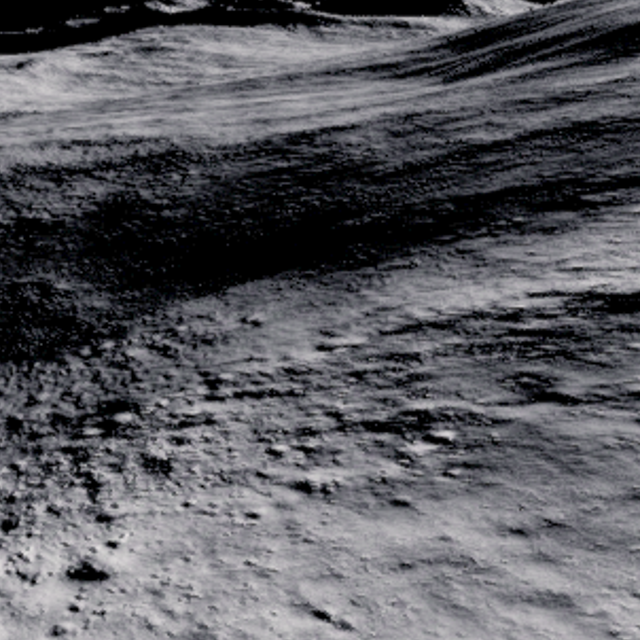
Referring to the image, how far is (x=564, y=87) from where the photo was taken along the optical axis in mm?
73318

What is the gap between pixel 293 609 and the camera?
1143 centimetres

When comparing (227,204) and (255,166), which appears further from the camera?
(255,166)

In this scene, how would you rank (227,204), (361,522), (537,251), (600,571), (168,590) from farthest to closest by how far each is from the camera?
(227,204) > (537,251) > (361,522) > (168,590) > (600,571)

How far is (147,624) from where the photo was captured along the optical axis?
38.5ft

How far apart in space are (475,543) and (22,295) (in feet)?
148

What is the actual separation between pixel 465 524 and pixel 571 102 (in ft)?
191

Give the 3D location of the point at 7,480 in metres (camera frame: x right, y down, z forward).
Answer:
(-11.16, 5.71, 22.56)

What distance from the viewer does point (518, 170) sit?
155 feet

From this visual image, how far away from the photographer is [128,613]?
12229 mm

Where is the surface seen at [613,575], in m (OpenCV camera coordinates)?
(4.66, 4.14, 10.84)

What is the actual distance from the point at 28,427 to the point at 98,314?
1605 cm

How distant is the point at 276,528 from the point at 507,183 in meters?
35.2

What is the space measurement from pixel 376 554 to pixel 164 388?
17.9 m

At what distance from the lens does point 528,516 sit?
42.8 ft

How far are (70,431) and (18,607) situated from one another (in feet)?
45.0

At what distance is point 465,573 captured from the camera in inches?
456

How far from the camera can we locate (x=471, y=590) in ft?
36.3

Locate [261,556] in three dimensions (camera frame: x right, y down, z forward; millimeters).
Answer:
(-1228, 4955, 13465)

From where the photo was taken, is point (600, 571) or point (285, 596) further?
point (285, 596)

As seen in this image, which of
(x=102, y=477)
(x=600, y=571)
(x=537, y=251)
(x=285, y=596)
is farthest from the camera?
(x=537, y=251)

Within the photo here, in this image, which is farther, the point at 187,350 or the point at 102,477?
the point at 187,350

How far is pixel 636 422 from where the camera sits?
1592 centimetres
